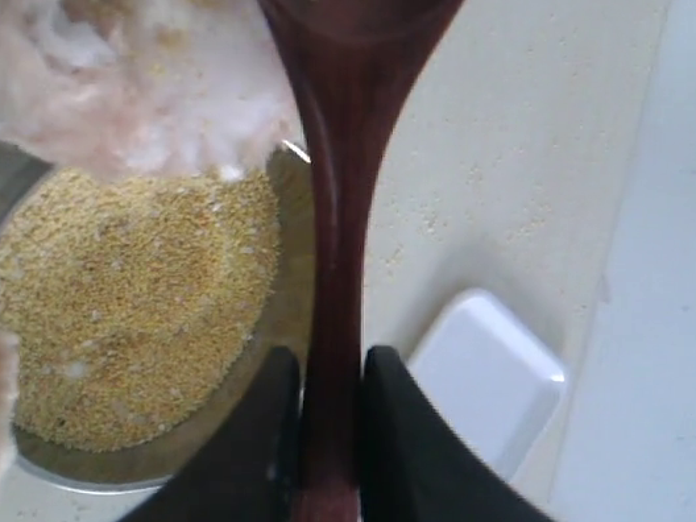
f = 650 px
The point at x=364, y=390 vs the point at x=472, y=12, which is nearer the lens? Answer in a sentence. The point at x=364, y=390 is nearer the lens.
The point at x=75, y=269 vs the point at x=199, y=339, which is nearer the lens? Answer in a sentence. The point at x=75, y=269 is nearer the lens.
The point at x=539, y=106 vs the point at x=562, y=483, which is nearer the lens? Answer in a sentence. The point at x=539, y=106 is nearer the lens.
distance camera the point at x=578, y=4
Answer in a sentence. That's 391 mm.
